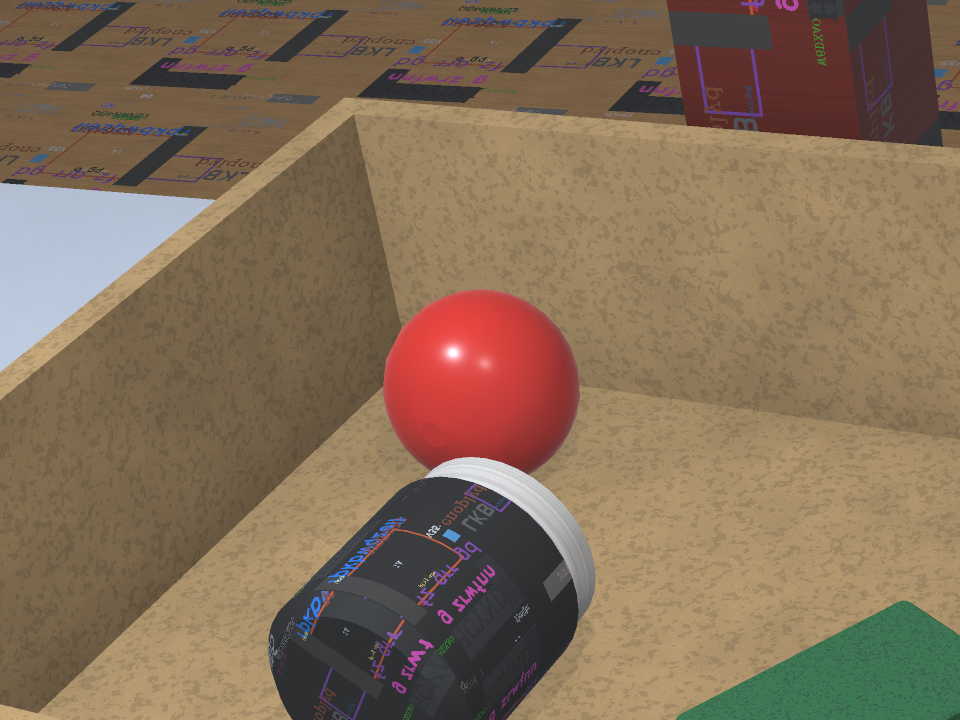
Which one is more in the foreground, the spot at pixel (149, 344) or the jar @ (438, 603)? The jar @ (438, 603)
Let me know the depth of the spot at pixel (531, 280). 113.7 cm
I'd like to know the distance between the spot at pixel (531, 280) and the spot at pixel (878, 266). 15.8 cm
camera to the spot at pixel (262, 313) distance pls 110.5 cm
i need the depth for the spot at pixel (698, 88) 107.6 cm
